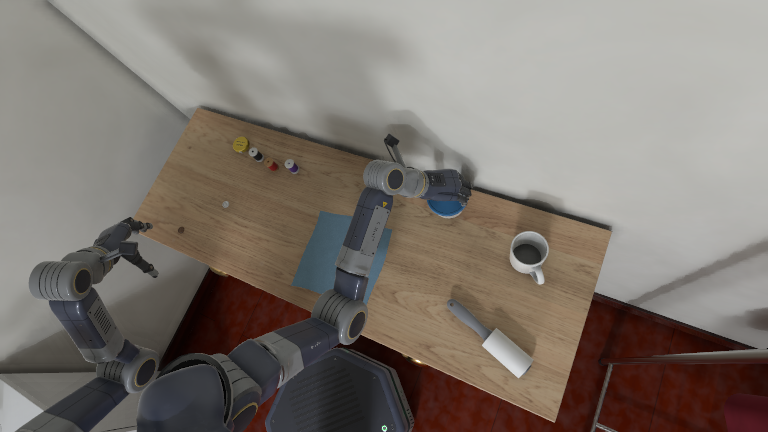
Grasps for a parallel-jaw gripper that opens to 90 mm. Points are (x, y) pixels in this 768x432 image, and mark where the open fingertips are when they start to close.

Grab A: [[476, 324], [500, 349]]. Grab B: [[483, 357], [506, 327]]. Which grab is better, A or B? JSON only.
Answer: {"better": "B", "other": "too_narrow"}

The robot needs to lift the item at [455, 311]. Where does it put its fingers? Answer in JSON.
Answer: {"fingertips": [[475, 338], [514, 336]]}

